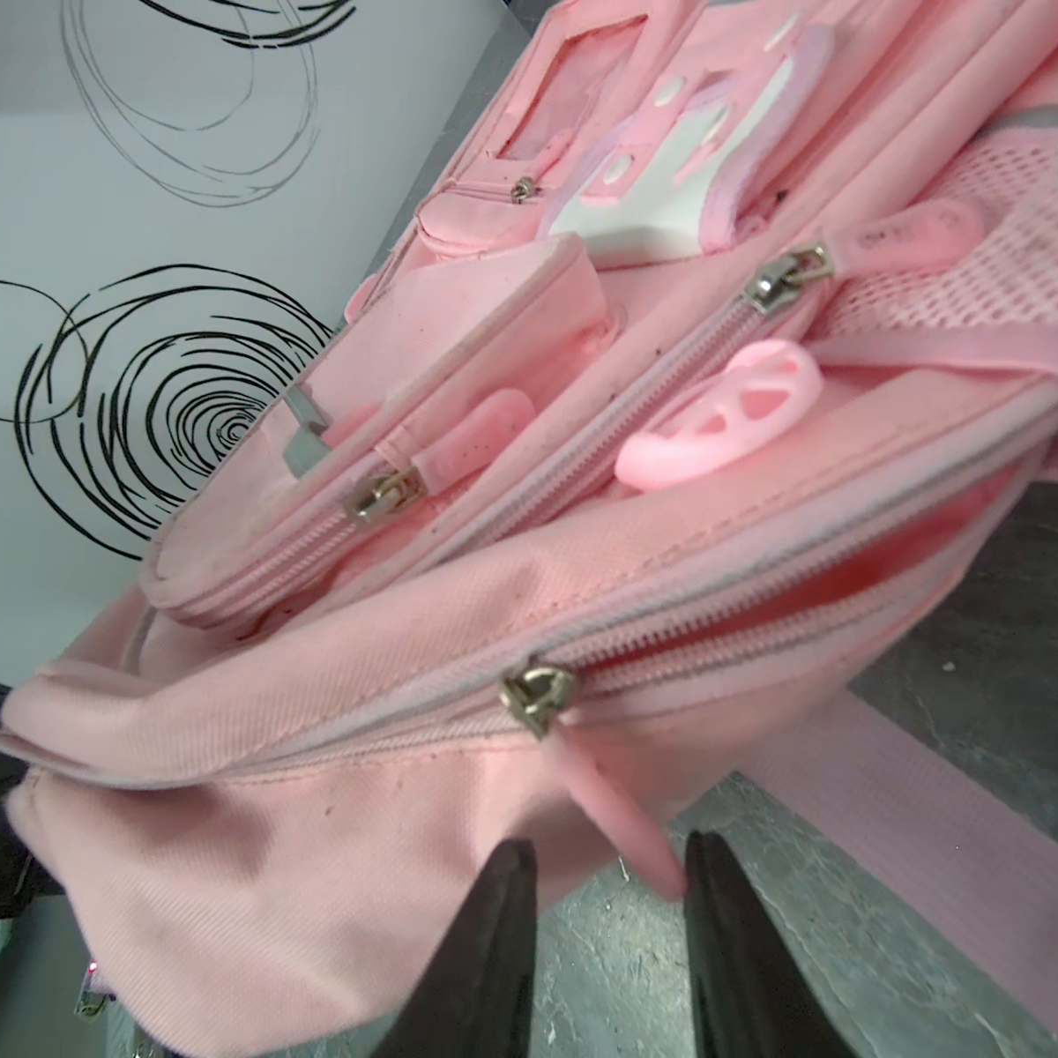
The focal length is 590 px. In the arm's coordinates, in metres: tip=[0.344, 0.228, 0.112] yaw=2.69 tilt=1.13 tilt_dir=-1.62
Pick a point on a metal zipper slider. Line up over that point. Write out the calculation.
Metal zipper slider: at (539, 689)
Where the gripper would land: (830, 870)
Gap right in the image: about 0.005 m (as if seen from straight overhead; perspective puts the point's pixel left of the landing spot)
Gap up in the image: about 0.021 m
Image right, in the arm's axes = (cos(yaw), sin(yaw)) = (cos(2.69), sin(2.69)) = (-0.900, 0.436)
Image up, in the arm's axes = (-sin(yaw), cos(yaw)) = (-0.436, -0.900)
Move = gap right * image right + gap up * image up = 0.005 * (-0.900, 0.436) + 0.021 * (-0.436, -0.900) = (-0.014, -0.017) m
Target = tip + move = (0.344, 0.228) + (-0.014, -0.017) = (0.330, 0.211) m
Distance to move = sqrt((-0.014)^2 + (-0.017)^2) = 0.022 m
Lined up to begin with (within 0.02 m)? 0.022 >= 0.02, so no
